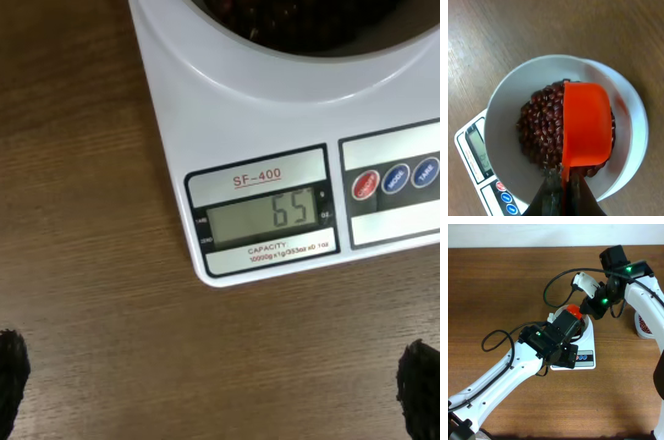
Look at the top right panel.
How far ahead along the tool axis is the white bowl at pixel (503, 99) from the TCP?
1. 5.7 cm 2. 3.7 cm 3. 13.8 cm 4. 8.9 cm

4

